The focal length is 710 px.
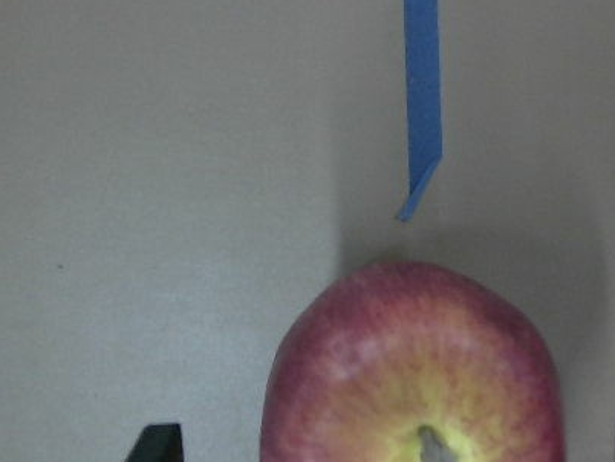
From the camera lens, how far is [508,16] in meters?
0.201

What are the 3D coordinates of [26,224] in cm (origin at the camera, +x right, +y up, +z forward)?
(-8.8, 0.2, 22.9)

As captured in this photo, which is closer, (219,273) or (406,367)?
(406,367)

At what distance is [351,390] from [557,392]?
50 millimetres

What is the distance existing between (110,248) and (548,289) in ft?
0.436

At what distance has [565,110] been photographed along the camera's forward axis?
20.0 centimetres

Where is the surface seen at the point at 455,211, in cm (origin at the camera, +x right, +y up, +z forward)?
(4.3, 0.6, 20.8)

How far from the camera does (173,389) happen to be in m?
0.225

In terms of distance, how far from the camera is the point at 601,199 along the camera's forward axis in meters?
0.201

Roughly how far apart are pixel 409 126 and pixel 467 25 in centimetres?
3.4

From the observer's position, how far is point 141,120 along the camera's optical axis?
22.0cm

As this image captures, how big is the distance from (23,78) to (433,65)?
0.128 meters

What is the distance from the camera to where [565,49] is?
0.653 feet

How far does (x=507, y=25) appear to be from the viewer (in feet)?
0.659

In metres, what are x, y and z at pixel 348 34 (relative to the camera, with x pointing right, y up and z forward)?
(0.012, 0.059, 0.208)

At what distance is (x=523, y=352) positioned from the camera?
0.163 m

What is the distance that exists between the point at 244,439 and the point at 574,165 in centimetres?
12.8

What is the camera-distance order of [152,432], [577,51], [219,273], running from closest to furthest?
1. [152,432]
2. [577,51]
3. [219,273]

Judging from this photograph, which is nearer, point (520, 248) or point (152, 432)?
point (152, 432)

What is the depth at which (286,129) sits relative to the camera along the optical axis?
0.700 ft

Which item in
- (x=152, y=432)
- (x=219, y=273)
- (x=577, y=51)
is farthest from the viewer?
(x=219, y=273)

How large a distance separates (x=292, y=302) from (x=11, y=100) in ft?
0.357
